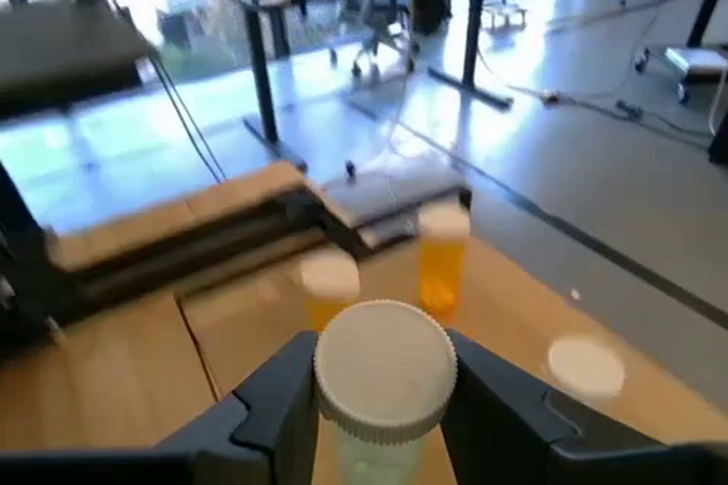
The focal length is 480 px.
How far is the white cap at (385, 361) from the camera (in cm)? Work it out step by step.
Physical size ≈ 2.6 cm
Opposite edges: (385, 300), (385, 442)
Size in the image = 442 − 300 = 142 px
Distance = focal length × physical size / size in the image = 480 × 2.6 / 142 = 8.8 cm
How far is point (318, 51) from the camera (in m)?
3.637
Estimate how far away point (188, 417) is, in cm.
40.7
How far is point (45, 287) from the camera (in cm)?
49.1
